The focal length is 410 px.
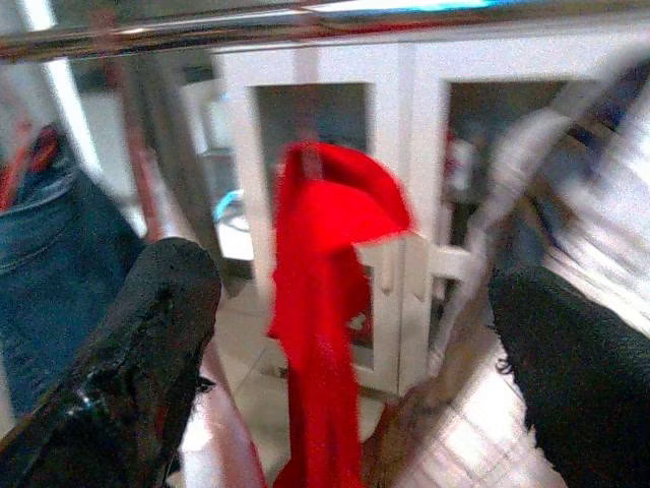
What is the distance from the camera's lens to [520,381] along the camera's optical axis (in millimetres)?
90

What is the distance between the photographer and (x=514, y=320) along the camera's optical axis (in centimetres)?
9.3

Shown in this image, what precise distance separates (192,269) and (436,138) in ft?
2.240

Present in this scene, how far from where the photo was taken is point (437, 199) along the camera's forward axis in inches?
30.30

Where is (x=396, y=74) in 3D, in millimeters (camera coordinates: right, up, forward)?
(114, 271, 668)

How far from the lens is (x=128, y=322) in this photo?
0.220ft

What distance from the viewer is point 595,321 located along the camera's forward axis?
7.1cm

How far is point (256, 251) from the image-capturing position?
3.120 ft

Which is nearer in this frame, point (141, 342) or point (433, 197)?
point (141, 342)

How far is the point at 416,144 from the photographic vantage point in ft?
2.368

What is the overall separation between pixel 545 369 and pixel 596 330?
14mm

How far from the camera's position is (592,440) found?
0.069m

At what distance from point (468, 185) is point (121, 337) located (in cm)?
79.3

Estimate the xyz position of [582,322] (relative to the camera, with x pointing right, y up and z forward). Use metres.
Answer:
(0.046, -0.015, 0.073)

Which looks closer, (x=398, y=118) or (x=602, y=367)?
(x=602, y=367)

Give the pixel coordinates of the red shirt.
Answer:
(325, 295)

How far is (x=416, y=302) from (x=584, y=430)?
825mm
